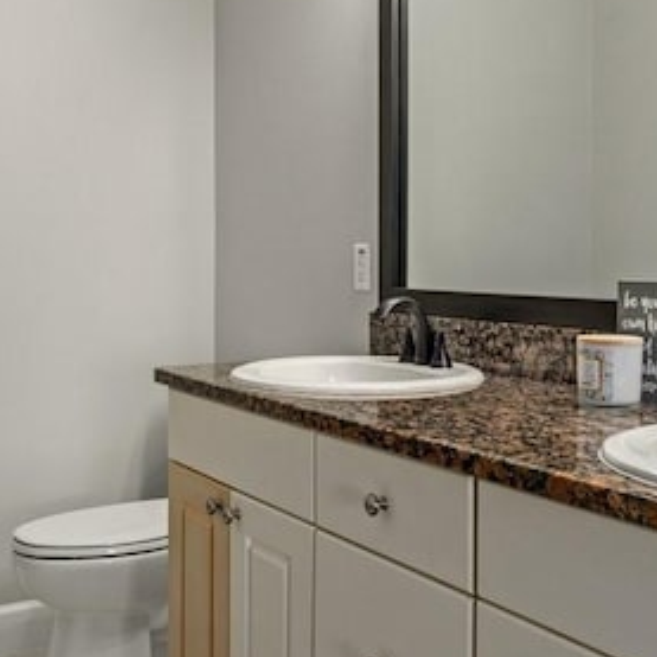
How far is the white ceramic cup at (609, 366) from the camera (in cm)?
150.9
